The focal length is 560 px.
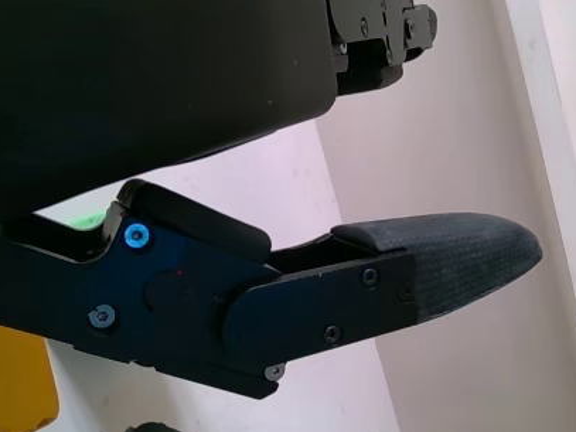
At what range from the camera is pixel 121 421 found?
0.23m

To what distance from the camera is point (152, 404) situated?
24.3 centimetres

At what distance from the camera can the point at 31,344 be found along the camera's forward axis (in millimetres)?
127

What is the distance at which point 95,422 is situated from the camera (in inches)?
8.41

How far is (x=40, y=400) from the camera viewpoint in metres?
0.12

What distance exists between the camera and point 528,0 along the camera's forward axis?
1.294 ft

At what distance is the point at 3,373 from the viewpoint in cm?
11.7

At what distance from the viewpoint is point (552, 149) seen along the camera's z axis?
397mm
